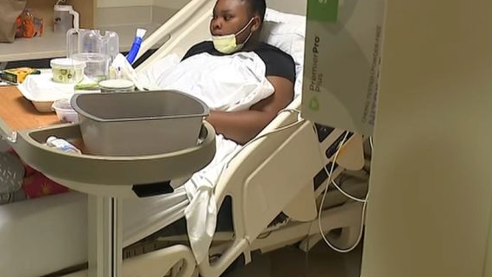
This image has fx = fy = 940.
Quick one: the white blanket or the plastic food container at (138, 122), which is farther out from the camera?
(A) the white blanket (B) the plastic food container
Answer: A
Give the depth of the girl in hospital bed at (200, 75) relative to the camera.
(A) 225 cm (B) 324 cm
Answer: B
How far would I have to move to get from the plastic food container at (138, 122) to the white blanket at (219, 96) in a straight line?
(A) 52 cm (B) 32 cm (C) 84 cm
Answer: C
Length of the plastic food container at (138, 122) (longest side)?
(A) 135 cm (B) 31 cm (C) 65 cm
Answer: B
